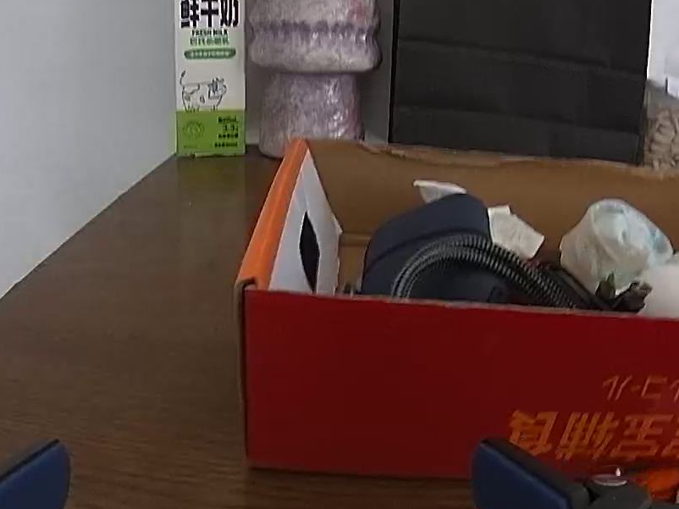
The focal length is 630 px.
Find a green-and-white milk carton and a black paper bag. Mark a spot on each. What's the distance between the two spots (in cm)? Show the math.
Green-and-white milk carton: pixel (207, 47), depth ≈ 60.6 cm
Black paper bag: pixel (521, 17), depth ≈ 53.2 cm
Offset across the image ≈ 30.4 cm
Depth offset = 60.6 − 53.2 = 7.4 cm
Straight-line distance = √(offset across the image² + depth offset²) = √(30.4² + 7.4²) = 31.3 cm
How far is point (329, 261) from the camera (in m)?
0.347
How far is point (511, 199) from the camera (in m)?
0.385
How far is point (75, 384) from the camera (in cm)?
26.9
